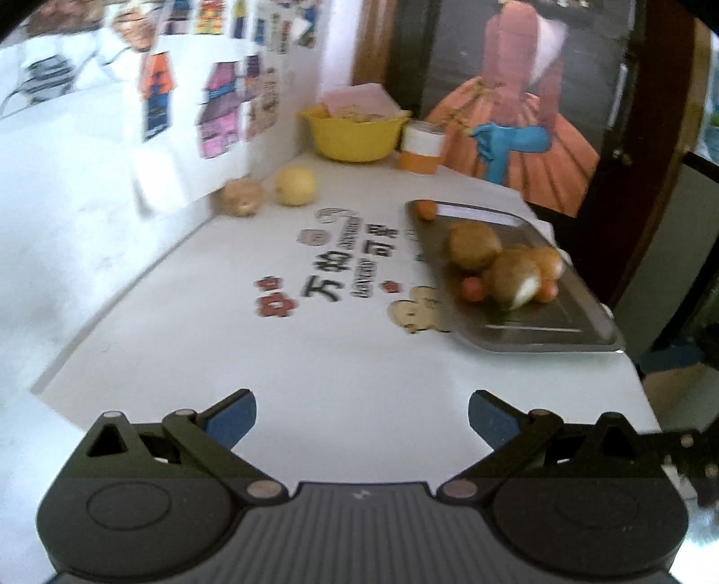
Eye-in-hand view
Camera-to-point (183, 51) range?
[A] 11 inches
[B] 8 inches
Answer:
[B] 8 inches
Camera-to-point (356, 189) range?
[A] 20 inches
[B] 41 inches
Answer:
[A] 20 inches
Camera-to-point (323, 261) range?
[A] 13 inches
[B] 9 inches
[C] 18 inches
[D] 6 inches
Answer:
[A] 13 inches
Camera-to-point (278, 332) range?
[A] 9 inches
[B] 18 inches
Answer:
[A] 9 inches
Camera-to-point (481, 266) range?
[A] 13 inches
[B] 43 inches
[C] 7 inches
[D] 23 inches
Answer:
[A] 13 inches
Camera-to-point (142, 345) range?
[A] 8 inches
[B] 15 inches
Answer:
[A] 8 inches
